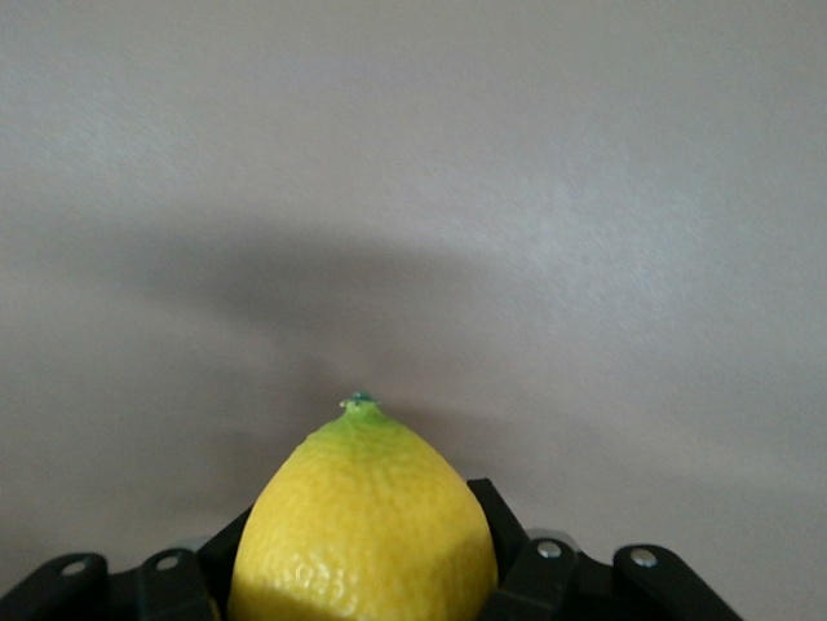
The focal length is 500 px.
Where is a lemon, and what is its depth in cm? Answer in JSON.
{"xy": [366, 529], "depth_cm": 10.0}
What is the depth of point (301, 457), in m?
0.120
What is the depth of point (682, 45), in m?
0.188
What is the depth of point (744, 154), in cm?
19.1
